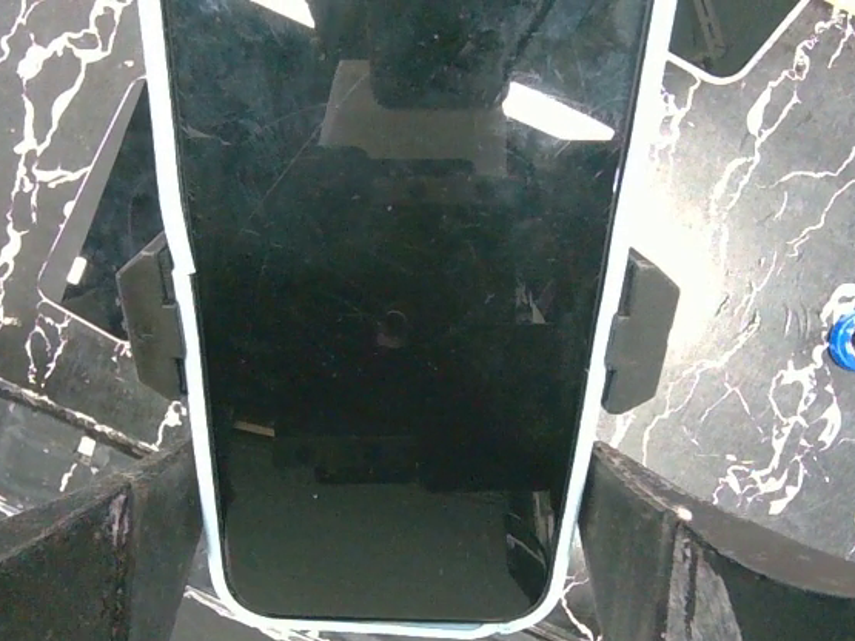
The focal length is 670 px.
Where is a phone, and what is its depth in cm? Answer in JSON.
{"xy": [392, 137], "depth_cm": 10.0}
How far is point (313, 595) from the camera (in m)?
0.141
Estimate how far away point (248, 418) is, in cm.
12.2
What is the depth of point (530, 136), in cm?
10.0
